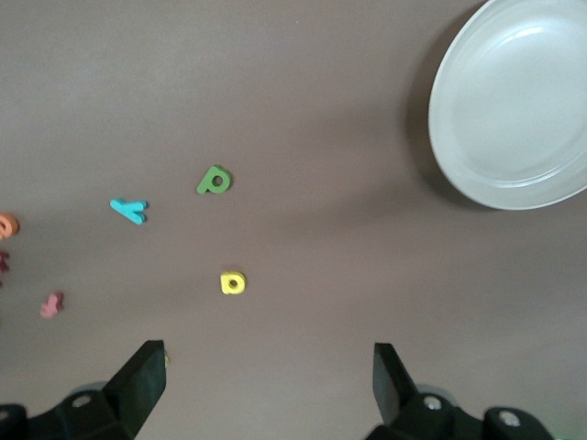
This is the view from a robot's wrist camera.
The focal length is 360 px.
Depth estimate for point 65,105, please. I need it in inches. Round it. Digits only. 13
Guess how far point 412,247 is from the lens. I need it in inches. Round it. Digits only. 15
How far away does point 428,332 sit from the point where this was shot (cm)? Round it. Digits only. 43
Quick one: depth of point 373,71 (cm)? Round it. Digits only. 32
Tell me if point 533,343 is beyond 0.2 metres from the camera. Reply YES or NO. YES
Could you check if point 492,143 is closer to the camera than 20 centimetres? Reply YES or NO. NO
